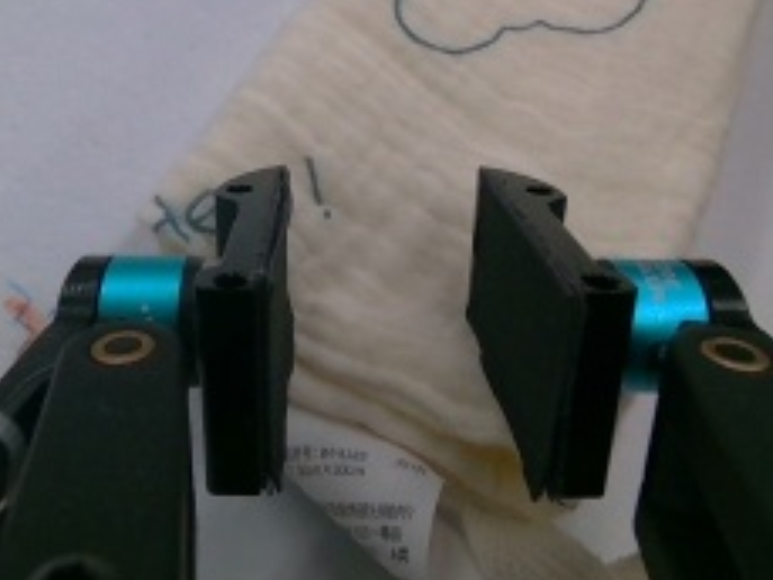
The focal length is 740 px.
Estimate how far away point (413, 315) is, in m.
0.102
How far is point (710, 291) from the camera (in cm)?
8.0
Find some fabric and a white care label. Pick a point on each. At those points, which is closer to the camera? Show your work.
Fabric: pixel (518, 42), depth ≈ 14.4 cm
White care label: pixel (366, 480), depth ≈ 9.0 cm
Depths: 9.0 < 14.4
Closer to the camera: white care label
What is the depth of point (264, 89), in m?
0.126
